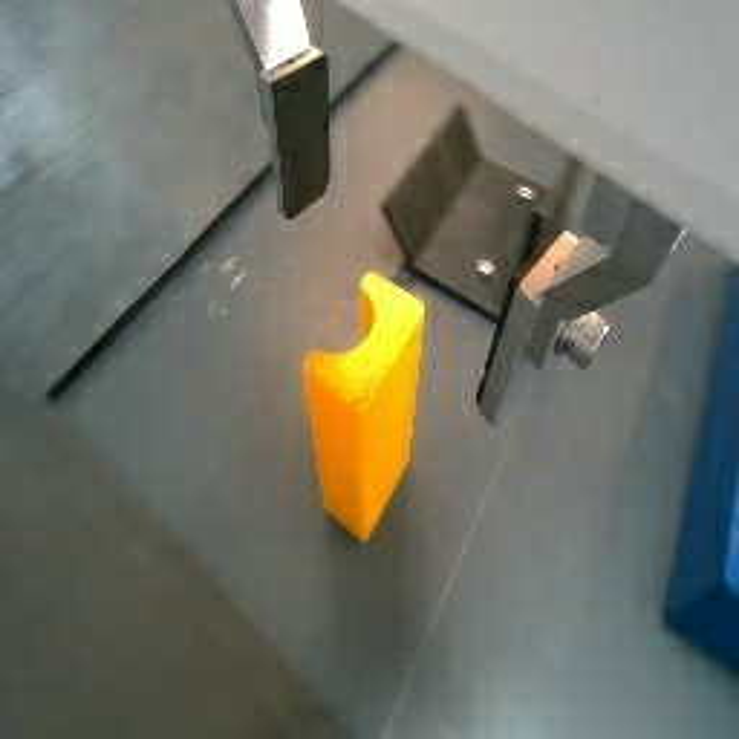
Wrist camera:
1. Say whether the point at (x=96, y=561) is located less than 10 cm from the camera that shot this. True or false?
False.
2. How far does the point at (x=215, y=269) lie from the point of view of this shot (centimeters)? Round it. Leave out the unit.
34
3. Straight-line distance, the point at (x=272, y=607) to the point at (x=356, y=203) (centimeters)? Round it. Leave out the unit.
24
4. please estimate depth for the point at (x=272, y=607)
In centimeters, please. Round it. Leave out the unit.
23
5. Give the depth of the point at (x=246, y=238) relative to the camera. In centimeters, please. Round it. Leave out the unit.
36
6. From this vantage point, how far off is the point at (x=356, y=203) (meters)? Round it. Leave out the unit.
0.37
